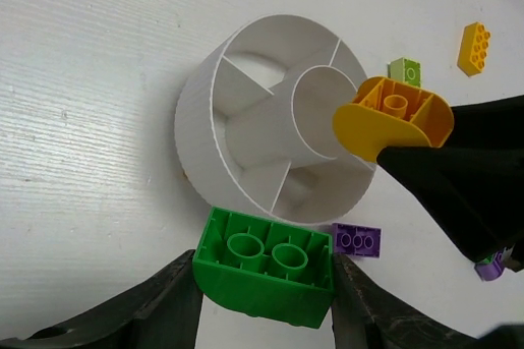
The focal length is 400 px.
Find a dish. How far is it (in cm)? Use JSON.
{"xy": [202, 130], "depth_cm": 25.2}
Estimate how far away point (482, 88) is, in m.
0.58
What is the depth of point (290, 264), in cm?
14.9
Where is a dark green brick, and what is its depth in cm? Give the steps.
Pixel: (266, 266)
Opposite edges: (253, 316), (276, 222)
Size in the image = √((276 - 253)² + (316 - 222)²) = 97 px
Physical size ≈ 3.6 cm
Distance = focal length × physical size / size in the image = 400 × 3.6 / 97 = 14.8 cm
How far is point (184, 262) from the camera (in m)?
0.13
